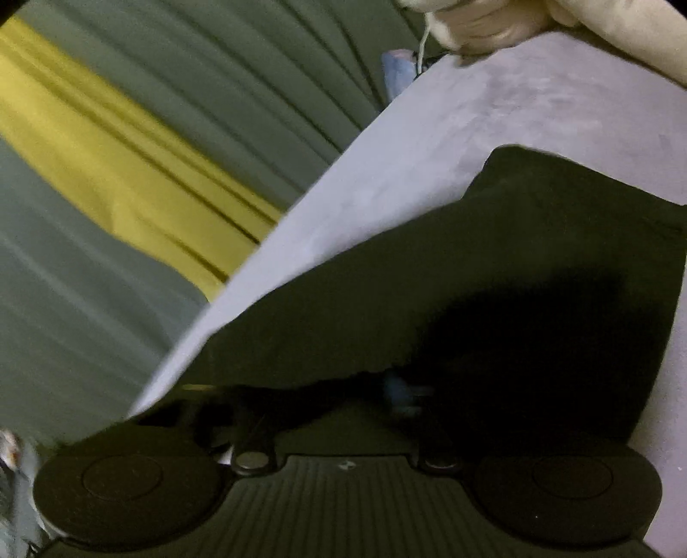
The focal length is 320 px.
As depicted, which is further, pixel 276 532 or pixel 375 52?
pixel 375 52

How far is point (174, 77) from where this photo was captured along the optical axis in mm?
573

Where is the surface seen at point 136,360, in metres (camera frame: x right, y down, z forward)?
(-0.843, 0.267, 1.062)

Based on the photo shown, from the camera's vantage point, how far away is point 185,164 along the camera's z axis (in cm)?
70.2

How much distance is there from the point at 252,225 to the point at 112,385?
3.168 feet

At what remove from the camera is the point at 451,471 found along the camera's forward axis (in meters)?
0.06

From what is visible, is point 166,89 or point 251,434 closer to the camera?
point 251,434

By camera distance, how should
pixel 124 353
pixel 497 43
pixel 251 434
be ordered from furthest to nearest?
pixel 124 353, pixel 497 43, pixel 251 434

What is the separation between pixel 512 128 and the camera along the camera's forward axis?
0.23 m

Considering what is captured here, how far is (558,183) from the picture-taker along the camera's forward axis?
154mm

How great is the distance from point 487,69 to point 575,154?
0.21 metres

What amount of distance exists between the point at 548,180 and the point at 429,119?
0.21m

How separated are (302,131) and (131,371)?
3.666 ft

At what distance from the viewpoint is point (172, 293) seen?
0.97 m

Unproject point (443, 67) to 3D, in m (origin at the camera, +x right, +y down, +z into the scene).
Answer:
(0.137, -0.328, 0.369)

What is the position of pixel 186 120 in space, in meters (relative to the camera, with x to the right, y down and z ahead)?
(-0.409, -0.435, 0.652)

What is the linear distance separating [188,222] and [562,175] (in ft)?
2.81

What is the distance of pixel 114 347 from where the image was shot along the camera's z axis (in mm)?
986

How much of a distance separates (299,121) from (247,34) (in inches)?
11.54

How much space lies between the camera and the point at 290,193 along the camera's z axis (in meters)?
0.89

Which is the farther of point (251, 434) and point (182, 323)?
point (182, 323)

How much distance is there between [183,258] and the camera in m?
0.85

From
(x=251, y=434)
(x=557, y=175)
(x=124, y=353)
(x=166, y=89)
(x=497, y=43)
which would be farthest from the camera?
(x=124, y=353)
